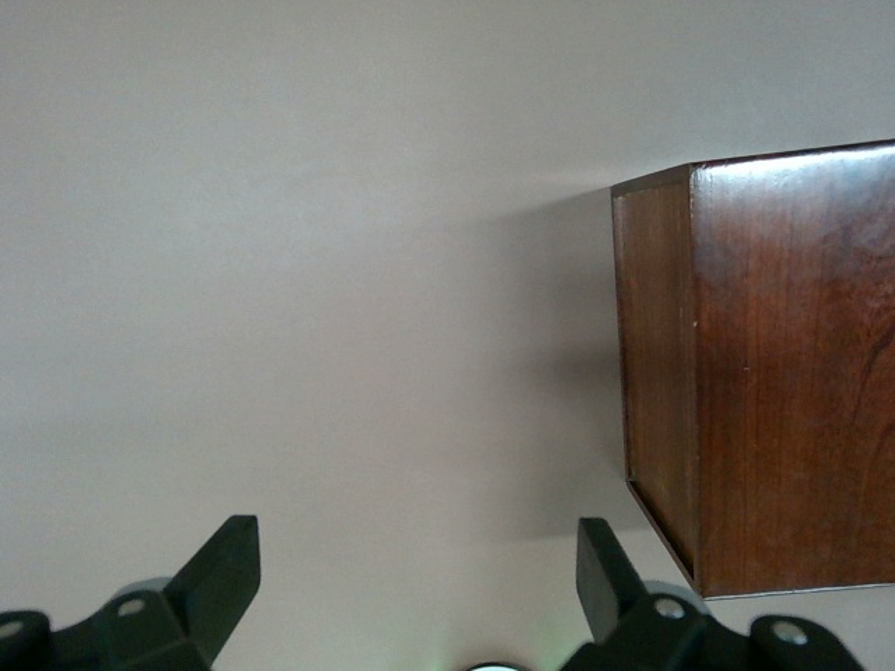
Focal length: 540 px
Query: wrist cam: the box located at (785, 364) above or below the jaws' center line, how far
Result: 0.025 m up
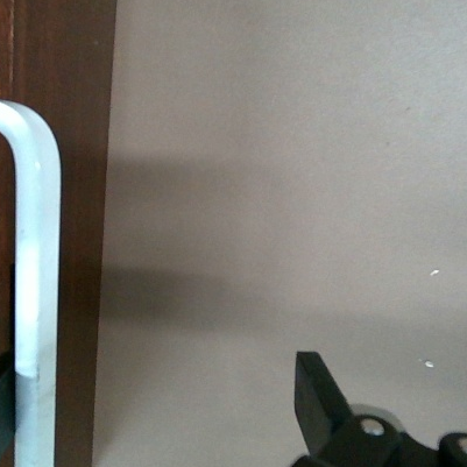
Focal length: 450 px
Query: wrist cam: the white handle located at (37, 281) above or below the jaws' center line, how far
Result: 0.043 m up
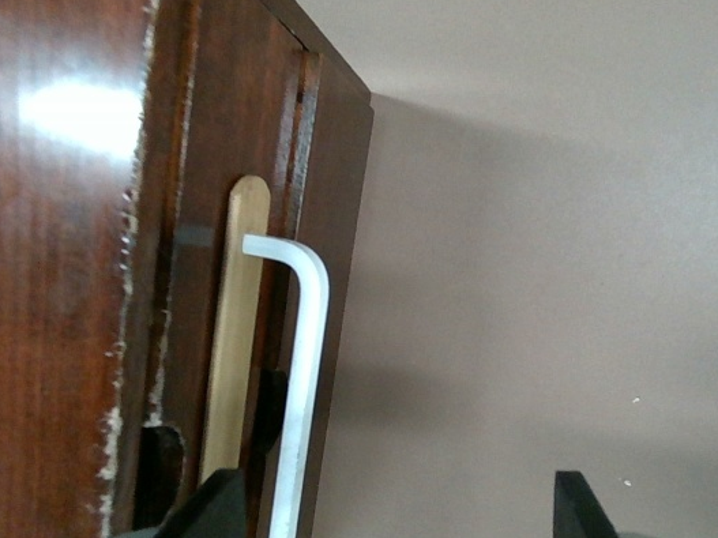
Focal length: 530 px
Query: wrist cam: the glossy box located at (74, 117) above or below the jaws' center line, how far
Result: 0.111 m up
